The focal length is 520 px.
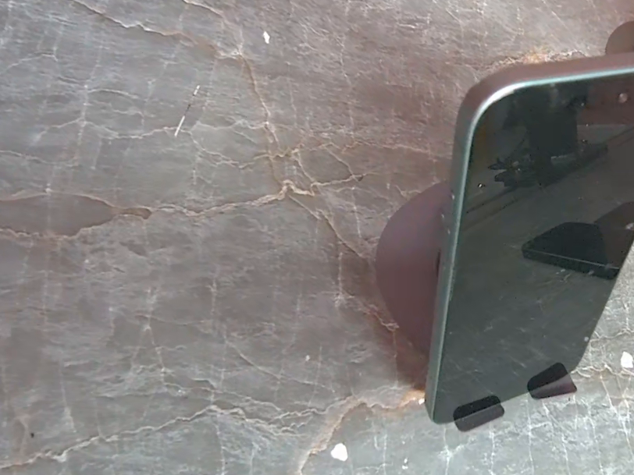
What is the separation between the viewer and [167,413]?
0.231 m

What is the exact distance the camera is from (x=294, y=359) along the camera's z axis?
9.28 inches

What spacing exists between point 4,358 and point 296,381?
102 millimetres

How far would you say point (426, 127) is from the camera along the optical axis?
0.263m

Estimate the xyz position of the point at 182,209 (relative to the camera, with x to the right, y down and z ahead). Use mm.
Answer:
(-52, -12, 251)

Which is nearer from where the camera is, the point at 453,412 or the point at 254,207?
the point at 453,412

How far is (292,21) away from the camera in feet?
0.903

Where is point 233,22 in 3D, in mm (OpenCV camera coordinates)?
(-36, -97, 274)

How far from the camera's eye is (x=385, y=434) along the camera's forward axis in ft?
0.750

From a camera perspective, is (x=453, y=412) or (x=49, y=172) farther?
(x=49, y=172)

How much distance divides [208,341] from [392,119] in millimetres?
125

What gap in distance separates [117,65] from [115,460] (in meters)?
0.153

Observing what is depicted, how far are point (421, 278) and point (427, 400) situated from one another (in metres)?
0.059

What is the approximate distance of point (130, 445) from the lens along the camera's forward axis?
229 mm

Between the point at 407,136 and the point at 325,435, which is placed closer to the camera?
the point at 325,435

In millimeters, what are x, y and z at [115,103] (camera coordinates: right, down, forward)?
(-81, -55, 262)

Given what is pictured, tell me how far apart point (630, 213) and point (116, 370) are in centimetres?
19.7

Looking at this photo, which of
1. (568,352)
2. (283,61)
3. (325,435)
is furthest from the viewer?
(283,61)

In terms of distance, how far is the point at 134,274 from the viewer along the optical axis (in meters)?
0.244

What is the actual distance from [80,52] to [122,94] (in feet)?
0.082

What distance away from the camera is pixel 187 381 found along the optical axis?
234 mm

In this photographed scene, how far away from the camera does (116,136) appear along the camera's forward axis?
0.259 meters

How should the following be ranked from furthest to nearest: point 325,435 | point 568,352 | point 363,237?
point 363,237
point 325,435
point 568,352
